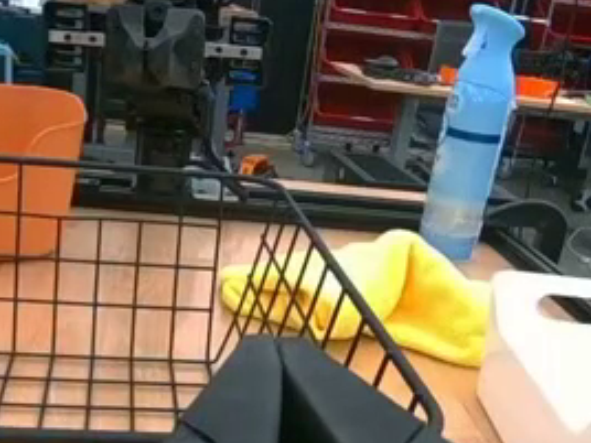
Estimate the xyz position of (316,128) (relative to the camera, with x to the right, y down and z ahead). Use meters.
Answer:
(0.108, -0.534, 4.203)

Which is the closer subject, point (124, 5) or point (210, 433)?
point (210, 433)

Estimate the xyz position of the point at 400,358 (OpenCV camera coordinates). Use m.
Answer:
(0.035, 0.047, 0.250)

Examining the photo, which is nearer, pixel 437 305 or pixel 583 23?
pixel 437 305

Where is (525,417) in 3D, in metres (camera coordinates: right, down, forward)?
(0.125, 0.108, 0.408)

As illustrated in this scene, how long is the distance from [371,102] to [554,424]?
3.87 meters

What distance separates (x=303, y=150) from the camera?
399.2 centimetres

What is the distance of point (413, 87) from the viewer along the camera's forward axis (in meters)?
3.02

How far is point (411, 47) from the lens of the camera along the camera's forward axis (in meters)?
4.19

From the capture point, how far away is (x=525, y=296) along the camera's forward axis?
476 mm

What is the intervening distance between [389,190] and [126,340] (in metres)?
0.53

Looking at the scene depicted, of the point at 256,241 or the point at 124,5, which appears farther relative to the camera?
the point at 256,241

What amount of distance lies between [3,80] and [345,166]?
1.23 m

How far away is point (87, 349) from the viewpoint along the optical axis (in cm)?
45.7

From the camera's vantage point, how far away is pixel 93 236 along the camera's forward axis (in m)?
0.65

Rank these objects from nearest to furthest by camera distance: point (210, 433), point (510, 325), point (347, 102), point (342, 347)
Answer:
point (210, 433)
point (510, 325)
point (342, 347)
point (347, 102)

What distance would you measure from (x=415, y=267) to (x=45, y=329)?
10.61 inches

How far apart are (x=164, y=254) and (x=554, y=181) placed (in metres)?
3.90

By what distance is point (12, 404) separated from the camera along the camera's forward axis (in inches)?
15.23

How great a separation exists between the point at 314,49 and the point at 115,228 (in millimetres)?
3593

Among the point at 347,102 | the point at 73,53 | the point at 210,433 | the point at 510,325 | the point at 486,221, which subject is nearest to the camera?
the point at 210,433

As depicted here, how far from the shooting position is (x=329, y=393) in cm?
8.4

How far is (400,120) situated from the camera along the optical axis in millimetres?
3356
